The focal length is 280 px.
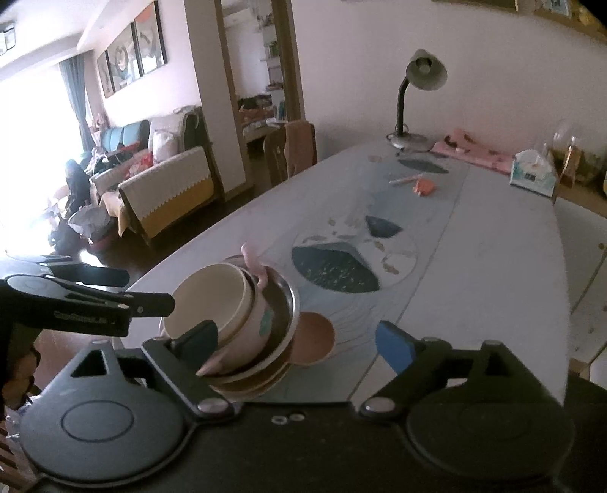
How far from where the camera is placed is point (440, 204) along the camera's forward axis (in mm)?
655

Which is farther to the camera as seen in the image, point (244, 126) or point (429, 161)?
point (244, 126)

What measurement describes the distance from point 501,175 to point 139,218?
2.061 m

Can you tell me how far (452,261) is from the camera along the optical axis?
1.593ft

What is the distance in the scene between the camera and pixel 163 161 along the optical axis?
71.35 inches

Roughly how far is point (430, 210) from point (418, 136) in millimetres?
581

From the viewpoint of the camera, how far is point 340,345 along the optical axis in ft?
1.233

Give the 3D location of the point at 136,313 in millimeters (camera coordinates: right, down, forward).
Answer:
(-115, 45, 166)

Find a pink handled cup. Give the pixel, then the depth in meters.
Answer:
(251, 326), 0.281 meters

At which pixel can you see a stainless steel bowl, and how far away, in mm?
(285, 315), 316 mm

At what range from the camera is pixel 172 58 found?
5.993 ft

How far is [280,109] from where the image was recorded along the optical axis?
319.7 cm

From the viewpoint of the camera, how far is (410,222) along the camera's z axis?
1.974 ft

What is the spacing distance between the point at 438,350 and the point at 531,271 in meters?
0.540

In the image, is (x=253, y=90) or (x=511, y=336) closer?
(x=511, y=336)

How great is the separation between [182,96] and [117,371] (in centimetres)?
256.2

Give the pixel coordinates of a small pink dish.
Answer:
[315,337]

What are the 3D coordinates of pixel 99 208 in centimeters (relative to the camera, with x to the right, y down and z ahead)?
(-183.6, -36.3, 205.2)

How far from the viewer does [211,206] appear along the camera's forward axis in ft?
7.756

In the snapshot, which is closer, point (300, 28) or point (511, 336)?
point (511, 336)
